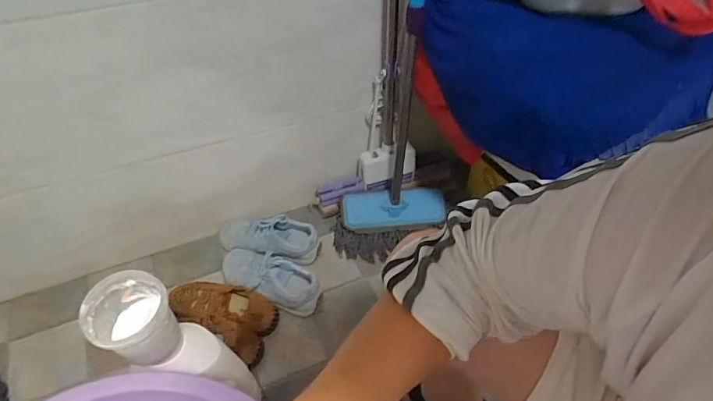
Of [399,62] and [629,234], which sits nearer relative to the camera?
[629,234]

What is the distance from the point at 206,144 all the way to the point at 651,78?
2.510ft

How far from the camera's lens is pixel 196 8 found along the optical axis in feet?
2.252

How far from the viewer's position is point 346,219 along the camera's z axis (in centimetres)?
105.3

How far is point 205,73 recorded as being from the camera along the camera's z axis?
77.0cm

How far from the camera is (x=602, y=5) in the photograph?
2.212 feet

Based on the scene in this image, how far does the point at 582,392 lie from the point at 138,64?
0.751 metres

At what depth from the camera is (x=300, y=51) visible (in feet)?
2.655

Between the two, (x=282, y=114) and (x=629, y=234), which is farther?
(x=282, y=114)

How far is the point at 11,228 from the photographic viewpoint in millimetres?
833

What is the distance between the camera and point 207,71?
0.768m

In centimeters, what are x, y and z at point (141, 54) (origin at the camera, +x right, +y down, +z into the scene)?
(-34.2, -23.3, 69.4)

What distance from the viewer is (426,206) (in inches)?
40.86

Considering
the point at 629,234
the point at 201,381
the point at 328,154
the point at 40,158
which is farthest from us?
the point at 328,154

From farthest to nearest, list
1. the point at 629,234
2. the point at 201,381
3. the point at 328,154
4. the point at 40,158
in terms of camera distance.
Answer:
the point at 328,154, the point at 40,158, the point at 201,381, the point at 629,234

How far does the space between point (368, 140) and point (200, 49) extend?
42.6cm

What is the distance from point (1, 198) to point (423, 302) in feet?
2.719

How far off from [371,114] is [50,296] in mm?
800

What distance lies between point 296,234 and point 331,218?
0.114m

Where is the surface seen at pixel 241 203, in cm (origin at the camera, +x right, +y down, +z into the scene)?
(-26.7, 0.6, 101.2)

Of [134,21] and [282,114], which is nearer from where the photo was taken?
[134,21]

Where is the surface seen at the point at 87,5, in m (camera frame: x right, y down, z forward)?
(-0.390, -0.282, 0.633)

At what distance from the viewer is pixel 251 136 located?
0.900 meters
